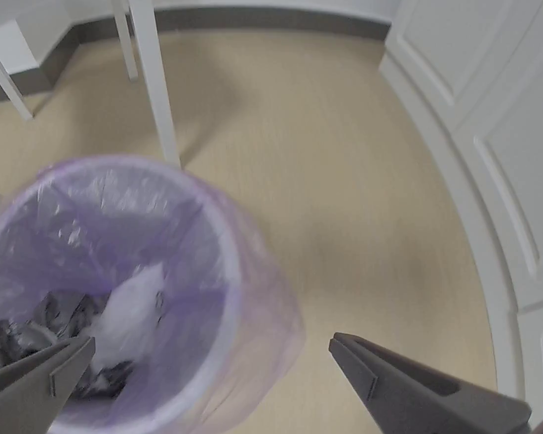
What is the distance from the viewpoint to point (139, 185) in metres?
0.191

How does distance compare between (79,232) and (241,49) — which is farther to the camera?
(241,49)

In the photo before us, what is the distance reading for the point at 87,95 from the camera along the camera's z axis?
0.540 metres

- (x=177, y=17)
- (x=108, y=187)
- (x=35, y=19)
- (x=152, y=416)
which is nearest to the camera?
(x=152, y=416)

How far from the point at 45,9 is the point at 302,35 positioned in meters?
0.870

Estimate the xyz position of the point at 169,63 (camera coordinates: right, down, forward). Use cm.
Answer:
(-28.4, -46.2, 64.5)

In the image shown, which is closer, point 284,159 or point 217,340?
point 217,340

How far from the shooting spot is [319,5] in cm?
76.1

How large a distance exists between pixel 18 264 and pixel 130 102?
53.3 centimetres

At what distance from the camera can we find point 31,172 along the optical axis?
1.340ft

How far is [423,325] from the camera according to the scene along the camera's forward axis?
0.435 m

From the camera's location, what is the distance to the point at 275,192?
49.7cm

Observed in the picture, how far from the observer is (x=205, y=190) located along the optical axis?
200 mm

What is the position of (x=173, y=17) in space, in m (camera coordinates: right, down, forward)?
(-0.299, -0.690, 0.690)

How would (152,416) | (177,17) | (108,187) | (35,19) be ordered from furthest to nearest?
(177,17), (35,19), (108,187), (152,416)

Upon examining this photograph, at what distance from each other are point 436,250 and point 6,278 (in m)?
0.685

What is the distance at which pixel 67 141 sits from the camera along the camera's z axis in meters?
0.463

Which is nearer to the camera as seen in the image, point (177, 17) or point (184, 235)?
point (184, 235)

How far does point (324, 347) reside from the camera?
0.388m

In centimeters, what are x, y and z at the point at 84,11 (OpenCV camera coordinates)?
(-58.6, -70.9, 55.5)

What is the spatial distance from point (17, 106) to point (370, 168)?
90.7 centimetres

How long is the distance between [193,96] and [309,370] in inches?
25.07

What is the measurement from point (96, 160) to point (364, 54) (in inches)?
38.78
